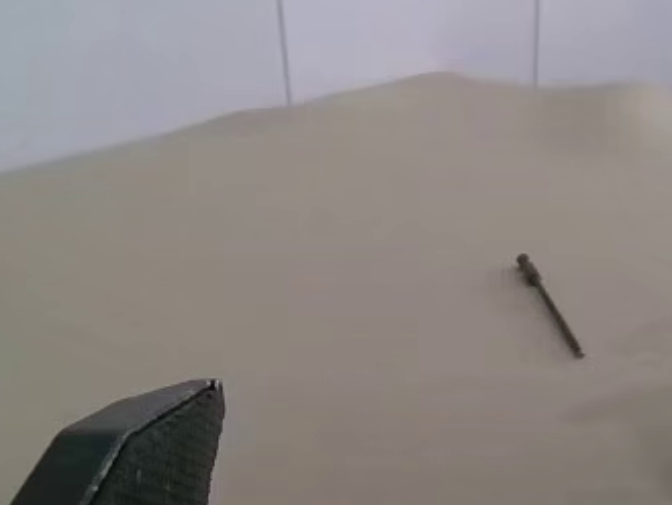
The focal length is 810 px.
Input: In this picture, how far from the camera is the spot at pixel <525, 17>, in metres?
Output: 0.855
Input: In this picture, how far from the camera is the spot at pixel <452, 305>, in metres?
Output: 0.336
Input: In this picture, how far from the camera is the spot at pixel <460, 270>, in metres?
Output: 0.367
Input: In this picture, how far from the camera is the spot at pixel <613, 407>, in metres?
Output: 0.254
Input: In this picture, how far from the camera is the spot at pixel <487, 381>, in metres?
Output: 0.277
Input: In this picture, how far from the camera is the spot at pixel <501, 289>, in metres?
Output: 0.345
